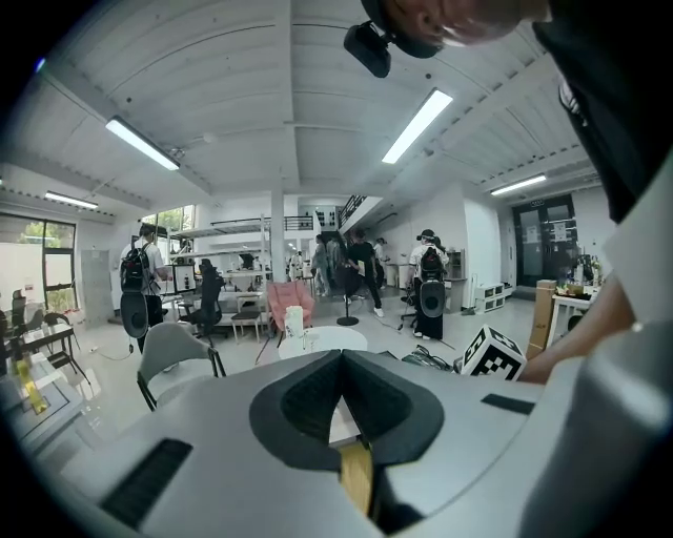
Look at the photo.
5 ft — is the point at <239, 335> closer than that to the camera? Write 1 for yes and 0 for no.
0
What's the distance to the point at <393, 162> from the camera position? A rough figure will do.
Roughly 6 ft.
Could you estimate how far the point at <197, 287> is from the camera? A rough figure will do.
Somewhere near 7 ft.
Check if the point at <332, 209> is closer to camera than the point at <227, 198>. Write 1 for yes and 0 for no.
0
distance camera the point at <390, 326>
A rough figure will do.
Roughly 9 ft.
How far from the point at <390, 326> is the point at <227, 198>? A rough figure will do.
About 14 ft apart.
